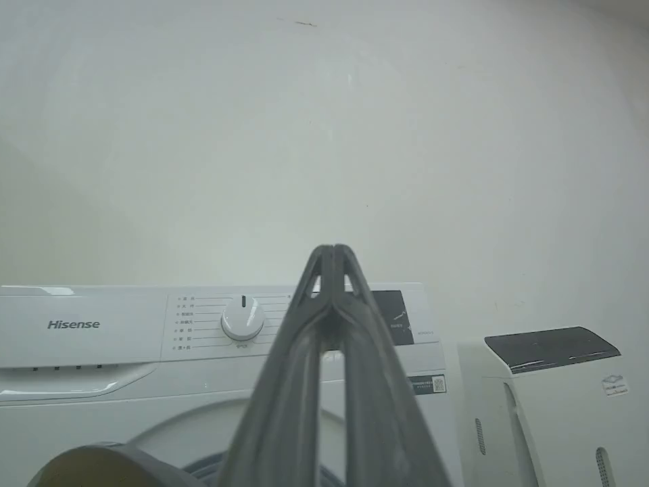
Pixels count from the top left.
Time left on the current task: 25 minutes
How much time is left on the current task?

There are 25 minutes left on the current task.

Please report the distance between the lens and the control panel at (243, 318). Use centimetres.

44.8

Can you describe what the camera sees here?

A grey gripper points up the middle of the view, in front of a white front-loading washing machine with a round dial. To the right is another white appliance with a dark top panel. A plain pale wall fills the space above them.

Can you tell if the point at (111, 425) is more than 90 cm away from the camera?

nope

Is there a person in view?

No, nobody is visible.

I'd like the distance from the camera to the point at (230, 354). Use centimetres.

44.0

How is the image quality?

Hazy and slightly soft

